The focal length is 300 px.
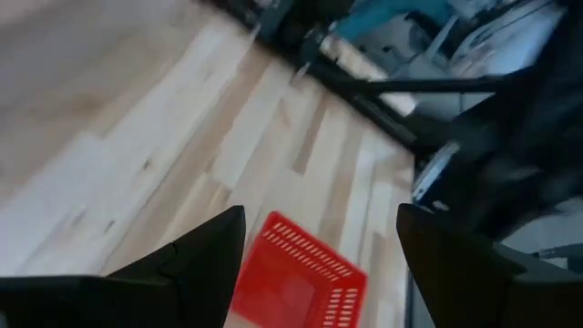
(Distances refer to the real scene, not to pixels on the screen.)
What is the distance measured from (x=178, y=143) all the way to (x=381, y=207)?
348mm

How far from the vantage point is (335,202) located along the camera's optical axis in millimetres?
466

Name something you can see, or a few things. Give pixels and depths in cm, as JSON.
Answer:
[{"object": "red basket", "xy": [296, 282], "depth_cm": 37.1}]

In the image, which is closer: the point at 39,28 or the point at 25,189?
the point at 25,189

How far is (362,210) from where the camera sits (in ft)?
1.605

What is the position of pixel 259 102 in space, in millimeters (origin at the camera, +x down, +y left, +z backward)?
(-103, 56, -471)

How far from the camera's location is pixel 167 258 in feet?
0.218

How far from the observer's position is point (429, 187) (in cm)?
59.7

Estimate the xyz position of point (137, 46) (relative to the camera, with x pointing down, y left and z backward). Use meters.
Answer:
(-0.163, 0.214, -0.398)

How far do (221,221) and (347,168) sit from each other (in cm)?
44.1

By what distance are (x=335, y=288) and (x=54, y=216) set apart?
1.023ft

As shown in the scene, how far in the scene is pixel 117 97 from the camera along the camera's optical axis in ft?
1.159

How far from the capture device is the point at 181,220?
33.2cm

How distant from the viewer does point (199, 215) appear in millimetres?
345

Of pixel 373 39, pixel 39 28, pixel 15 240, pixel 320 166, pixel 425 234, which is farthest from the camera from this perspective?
pixel 373 39

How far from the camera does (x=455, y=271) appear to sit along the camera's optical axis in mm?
73

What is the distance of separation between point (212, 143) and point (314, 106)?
222mm

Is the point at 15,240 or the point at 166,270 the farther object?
the point at 15,240
